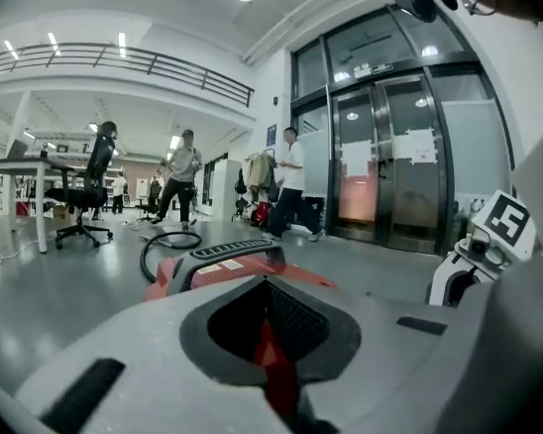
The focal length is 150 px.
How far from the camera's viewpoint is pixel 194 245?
145.1cm

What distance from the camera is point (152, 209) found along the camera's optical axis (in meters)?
3.31

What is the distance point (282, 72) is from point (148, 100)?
3016 mm

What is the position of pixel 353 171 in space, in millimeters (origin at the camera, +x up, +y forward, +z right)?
(687, 2122, 1292)

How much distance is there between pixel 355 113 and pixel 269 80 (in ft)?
8.18

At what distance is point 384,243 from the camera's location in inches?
73.10

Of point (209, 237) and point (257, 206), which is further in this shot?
point (257, 206)

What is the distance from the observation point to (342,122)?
83.31 inches

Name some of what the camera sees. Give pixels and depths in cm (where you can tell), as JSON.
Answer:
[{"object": "office chair", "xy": [84, 197]}, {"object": "black hose coil", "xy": [169, 242], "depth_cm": 141.9}]

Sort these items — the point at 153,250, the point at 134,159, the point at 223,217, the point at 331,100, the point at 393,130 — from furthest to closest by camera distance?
the point at 134,159 → the point at 223,217 → the point at 331,100 → the point at 393,130 → the point at 153,250

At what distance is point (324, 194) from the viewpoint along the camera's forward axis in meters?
2.55

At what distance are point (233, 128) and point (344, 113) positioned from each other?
9.568 ft

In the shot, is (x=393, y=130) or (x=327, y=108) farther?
(x=327, y=108)

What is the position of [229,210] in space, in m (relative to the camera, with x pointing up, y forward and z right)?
(0.164, 3.860, -1.119)

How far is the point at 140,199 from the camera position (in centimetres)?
309.8

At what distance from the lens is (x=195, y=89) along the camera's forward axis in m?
2.26

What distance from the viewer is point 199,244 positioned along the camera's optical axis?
155.0 cm

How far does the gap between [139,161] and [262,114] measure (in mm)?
6373
